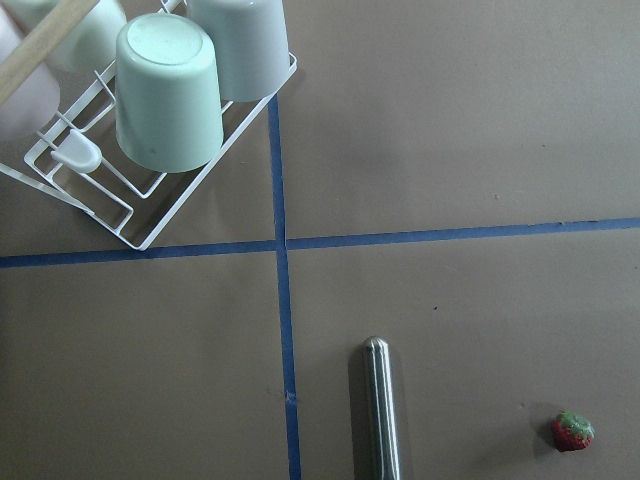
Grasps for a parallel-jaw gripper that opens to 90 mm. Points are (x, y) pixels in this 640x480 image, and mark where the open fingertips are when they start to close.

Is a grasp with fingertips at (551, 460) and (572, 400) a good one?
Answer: Yes

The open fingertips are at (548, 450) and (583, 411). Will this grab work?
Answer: Yes

